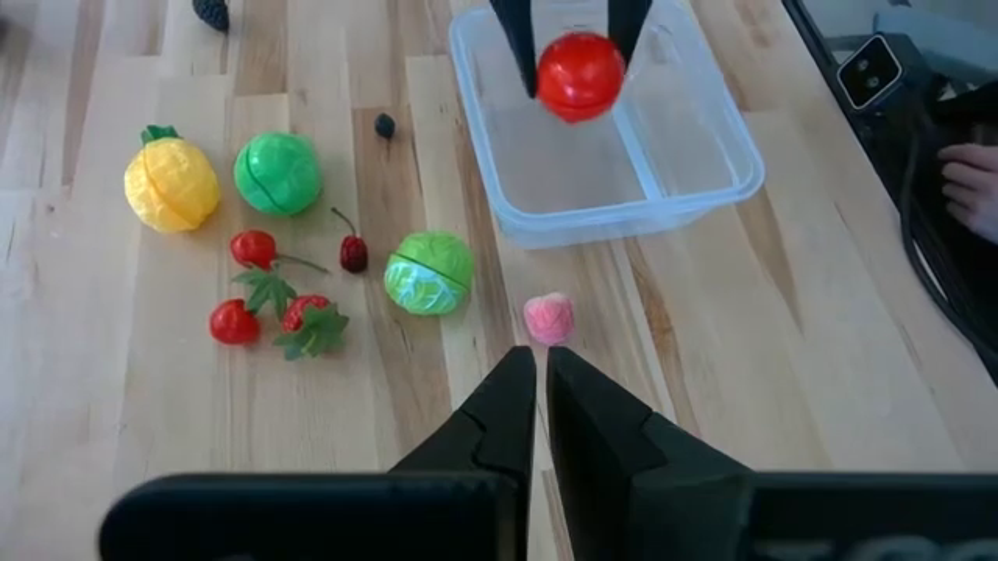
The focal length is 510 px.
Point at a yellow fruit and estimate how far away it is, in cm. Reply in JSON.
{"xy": [172, 181], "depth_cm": 28.9}
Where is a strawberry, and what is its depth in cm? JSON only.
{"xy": [314, 324], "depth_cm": 28.4}
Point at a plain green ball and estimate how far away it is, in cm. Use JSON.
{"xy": [278, 173], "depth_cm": 30.1}
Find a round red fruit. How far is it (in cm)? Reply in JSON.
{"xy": [234, 324], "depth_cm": 28.4}
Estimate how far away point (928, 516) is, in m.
0.036
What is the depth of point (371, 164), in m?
0.352
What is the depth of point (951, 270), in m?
0.365
